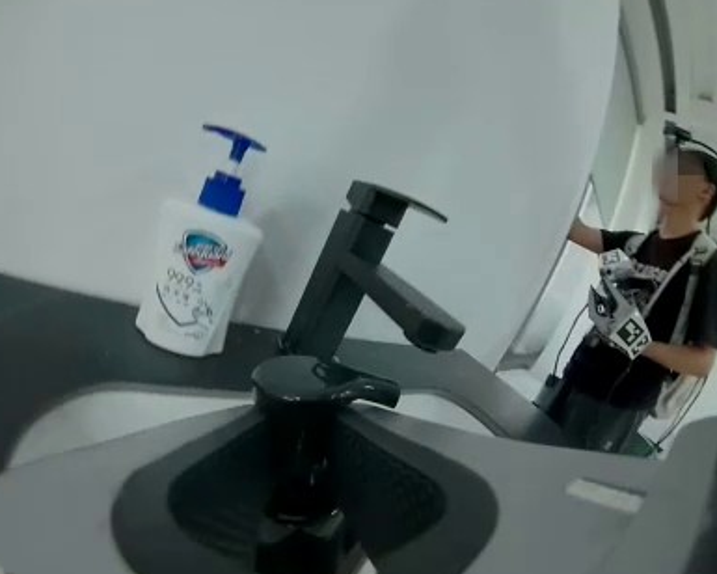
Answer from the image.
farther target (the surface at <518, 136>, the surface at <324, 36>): The surface at <518, 136>
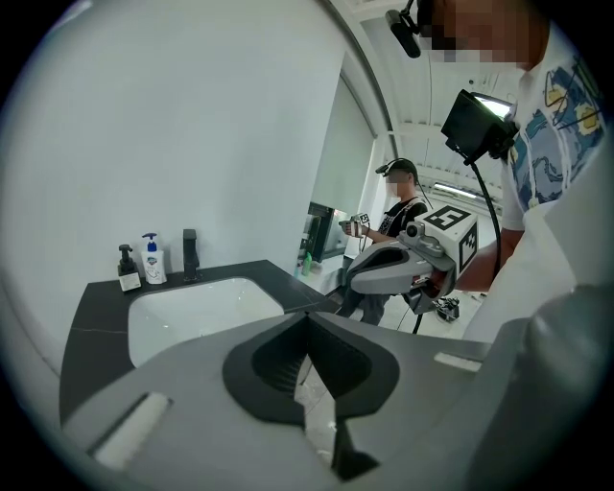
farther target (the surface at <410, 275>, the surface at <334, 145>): The surface at <334, 145>
